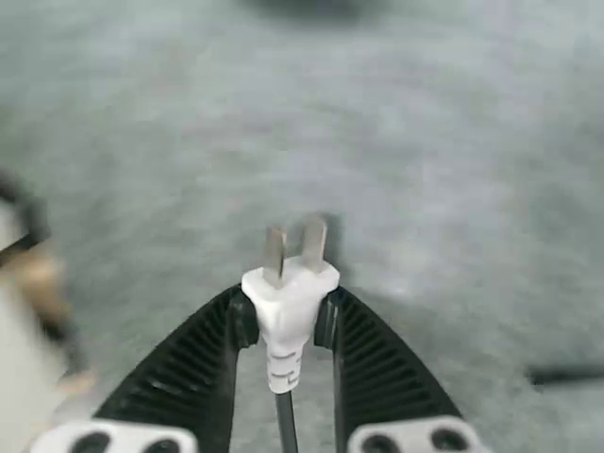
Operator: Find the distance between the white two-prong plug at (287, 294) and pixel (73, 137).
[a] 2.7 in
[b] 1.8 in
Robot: a
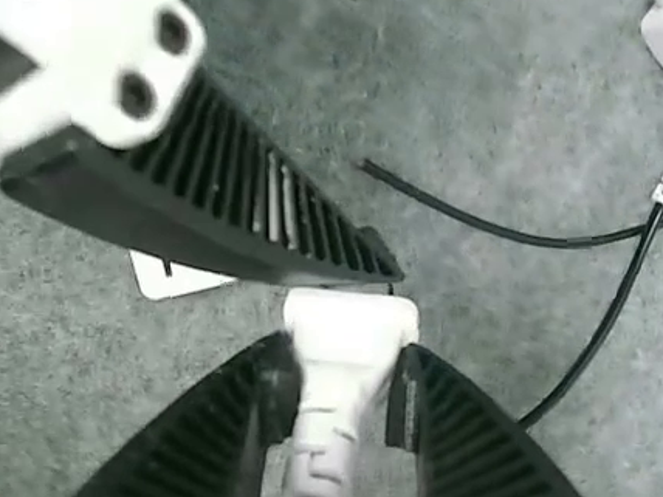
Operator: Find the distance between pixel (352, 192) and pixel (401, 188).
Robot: 0.6 in
